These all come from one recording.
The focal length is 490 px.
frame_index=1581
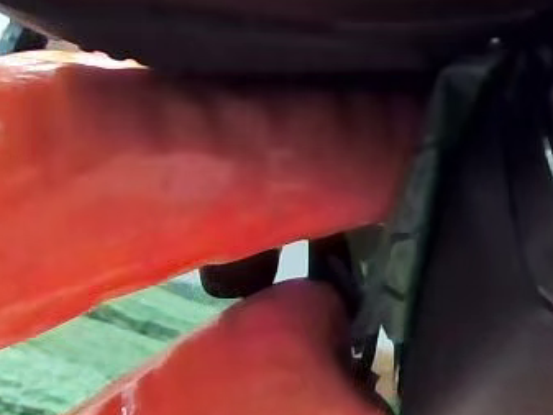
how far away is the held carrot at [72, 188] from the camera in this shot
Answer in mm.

~60 millimetres

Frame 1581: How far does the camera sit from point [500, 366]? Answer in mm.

~61 millimetres

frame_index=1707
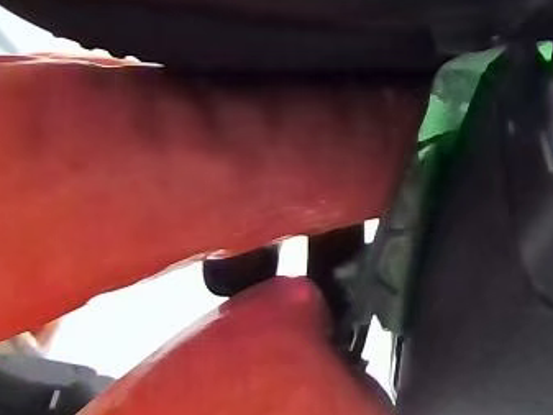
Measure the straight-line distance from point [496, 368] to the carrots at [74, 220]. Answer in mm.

~57 millimetres

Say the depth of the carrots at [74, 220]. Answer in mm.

~62 millimetres

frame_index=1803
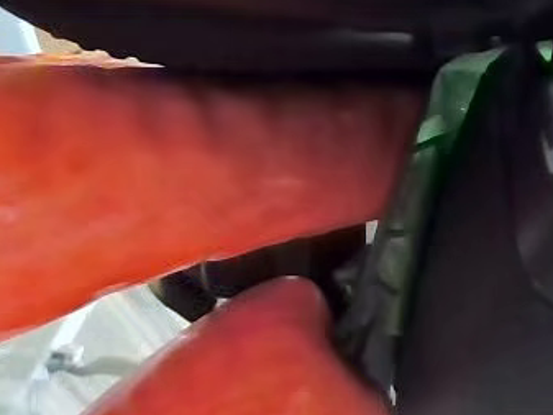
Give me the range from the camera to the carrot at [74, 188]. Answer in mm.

~62 millimetres

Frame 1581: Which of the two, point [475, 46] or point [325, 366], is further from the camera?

point [325, 366]

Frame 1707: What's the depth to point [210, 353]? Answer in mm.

~79 millimetres

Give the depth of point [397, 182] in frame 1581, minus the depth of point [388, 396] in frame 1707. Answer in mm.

-22 millimetres

